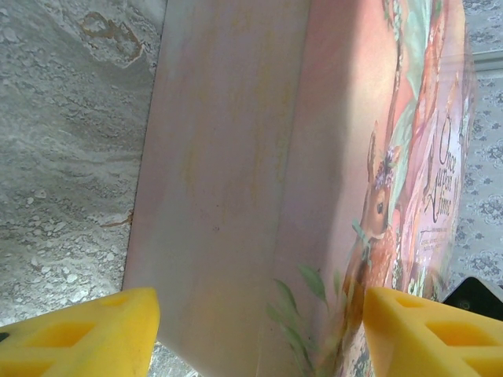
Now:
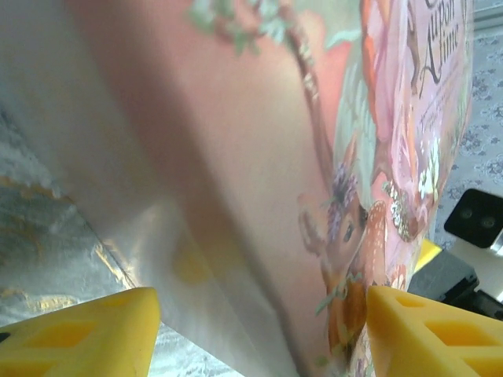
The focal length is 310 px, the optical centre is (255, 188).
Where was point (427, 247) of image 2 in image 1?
hidden
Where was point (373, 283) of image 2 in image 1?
moved
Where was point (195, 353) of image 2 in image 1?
out of view
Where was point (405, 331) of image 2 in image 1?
on the gripper
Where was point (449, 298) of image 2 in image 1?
out of view
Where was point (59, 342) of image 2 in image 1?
on the gripper
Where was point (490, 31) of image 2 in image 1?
[487, 74]
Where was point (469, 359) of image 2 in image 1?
on the gripper
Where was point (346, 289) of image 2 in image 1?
moved
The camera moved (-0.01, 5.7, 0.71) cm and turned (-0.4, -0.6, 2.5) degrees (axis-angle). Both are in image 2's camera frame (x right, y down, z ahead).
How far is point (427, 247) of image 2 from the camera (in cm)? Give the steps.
Same point in image 1: hidden, so can't triangulate
Depth by eye ≈ 18.4 cm
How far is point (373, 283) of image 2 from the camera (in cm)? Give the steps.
Same point in image 1: it moved, so can't triangulate
Depth by eye ≈ 9.4 cm
